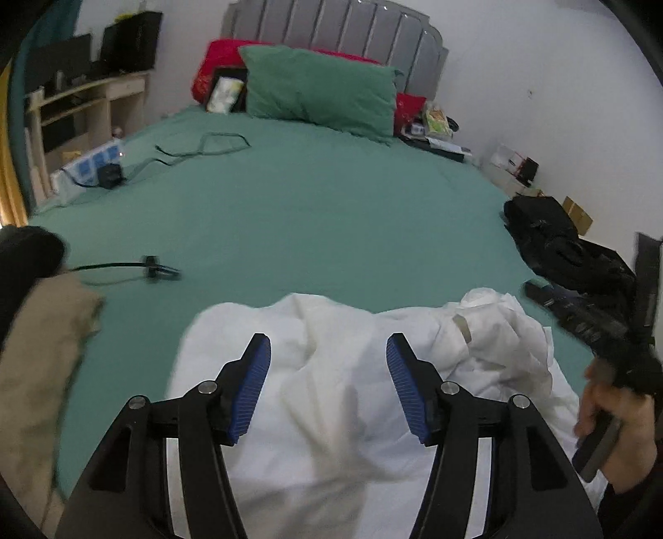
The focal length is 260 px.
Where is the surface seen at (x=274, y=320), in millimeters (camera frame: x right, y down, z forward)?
(-45, 41, 207)

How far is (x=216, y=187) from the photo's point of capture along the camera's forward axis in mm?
402

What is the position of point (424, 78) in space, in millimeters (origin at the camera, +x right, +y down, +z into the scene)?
(638, -1281, 1259)

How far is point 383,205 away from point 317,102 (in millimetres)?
656

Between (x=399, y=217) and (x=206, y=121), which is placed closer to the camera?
(x=399, y=217)

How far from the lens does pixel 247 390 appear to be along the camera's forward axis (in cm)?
8.0

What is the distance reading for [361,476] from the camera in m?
0.13

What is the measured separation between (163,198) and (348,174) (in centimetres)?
39.1

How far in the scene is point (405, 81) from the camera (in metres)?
1.29

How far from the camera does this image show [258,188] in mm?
421

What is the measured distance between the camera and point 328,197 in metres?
0.45

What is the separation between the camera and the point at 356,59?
0.94 metres

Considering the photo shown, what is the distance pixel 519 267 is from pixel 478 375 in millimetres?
390

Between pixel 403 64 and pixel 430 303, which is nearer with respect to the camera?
pixel 430 303

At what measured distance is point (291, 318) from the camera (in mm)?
211

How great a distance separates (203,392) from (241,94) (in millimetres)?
1198

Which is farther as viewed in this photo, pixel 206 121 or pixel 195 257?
pixel 206 121

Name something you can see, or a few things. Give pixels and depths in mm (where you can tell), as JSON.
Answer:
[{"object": "green bed", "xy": [315, 216], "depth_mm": 388}, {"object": "white garment", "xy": [332, 398], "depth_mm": 149}, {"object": "beige garment", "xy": [37, 373]}]
